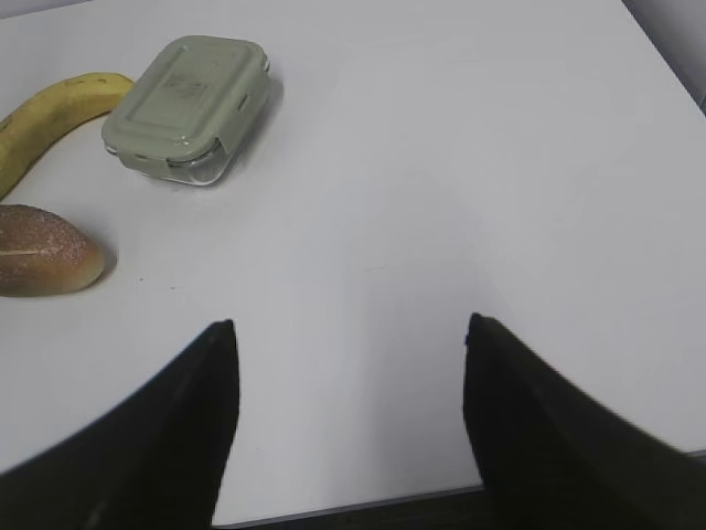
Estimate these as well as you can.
The side of the image the bread must move toward to reach the lunch box at <190, 105> is the right.
Toward the bread, the lunch box at <190, 105> must move in the image in this vertical direction: down.
